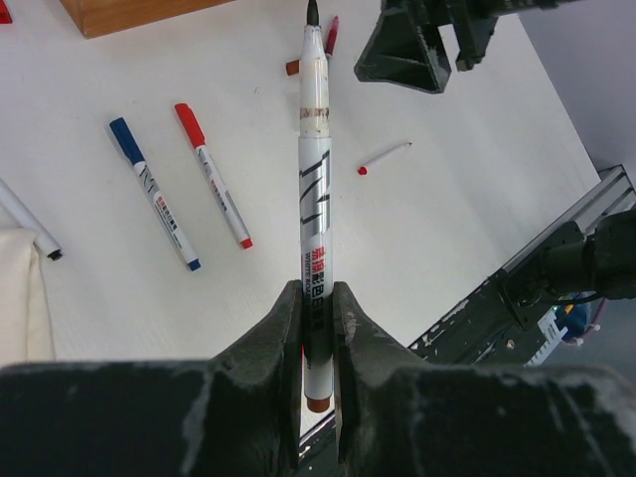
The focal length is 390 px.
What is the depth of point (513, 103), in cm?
57.0
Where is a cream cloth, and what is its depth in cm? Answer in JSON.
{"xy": [25, 325], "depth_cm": 25.6}
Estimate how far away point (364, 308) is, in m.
0.39
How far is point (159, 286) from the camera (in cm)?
31.1
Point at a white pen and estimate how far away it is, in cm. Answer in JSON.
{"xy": [120, 129], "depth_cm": 31.2}
